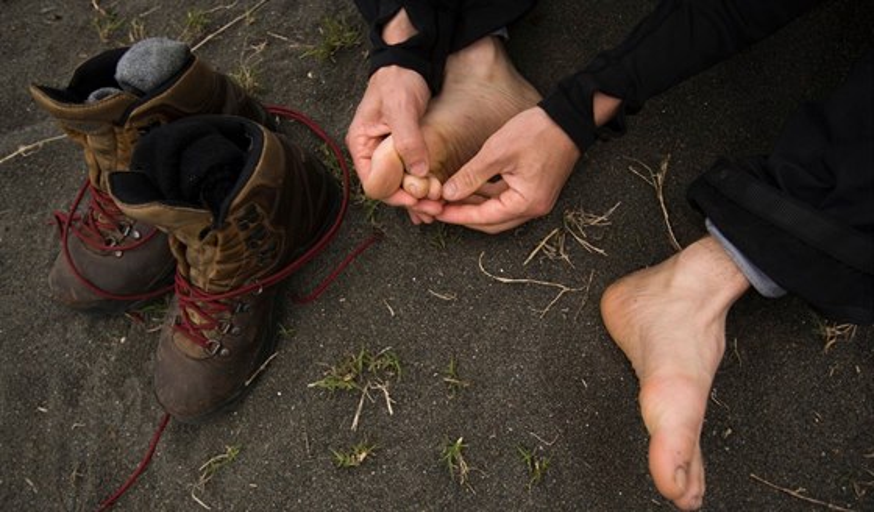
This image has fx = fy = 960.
Estimate depth: the spot at column 8, row 284. Roughly is fine.
Answer:
~115 centimeters.
Which of these two is further from the camera: the brown leather hiking boot near column 222, row 247, the spot at column 300, row 78?
Answer:
The spot at column 300, row 78.
Tell me the distance from the camera to the spot at column 562, row 44. Roughly is fine.
Answer:
~112 centimeters.
What's the depth of the spot at column 607, row 348 in this frame? Roughly is fine.
Answer:
~98 centimeters.
What is the direct line distance between the spot at column 562, row 44 and the brown leather hiking boot near column 222, row 247? Roughly is fine.
Answer:
~46 centimeters.
